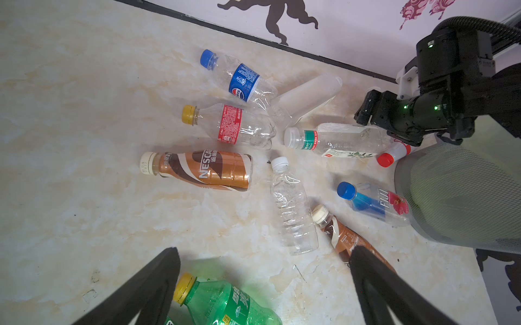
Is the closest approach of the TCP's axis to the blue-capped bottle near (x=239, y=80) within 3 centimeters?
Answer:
nope
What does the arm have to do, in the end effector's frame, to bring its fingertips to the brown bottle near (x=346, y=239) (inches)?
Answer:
5.8 inches to the right; 7.1 inches down; 6.3 inches forward
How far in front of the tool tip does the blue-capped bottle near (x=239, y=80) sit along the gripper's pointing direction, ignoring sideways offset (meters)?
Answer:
roughly 0.298 meters
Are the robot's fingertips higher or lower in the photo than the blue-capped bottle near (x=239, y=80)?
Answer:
lower
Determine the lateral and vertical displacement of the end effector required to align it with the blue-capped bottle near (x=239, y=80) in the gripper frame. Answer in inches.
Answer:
1.6 inches to the left; 2.0 inches up
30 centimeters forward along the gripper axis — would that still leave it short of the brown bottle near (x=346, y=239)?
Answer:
nope
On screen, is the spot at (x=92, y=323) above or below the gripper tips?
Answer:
below
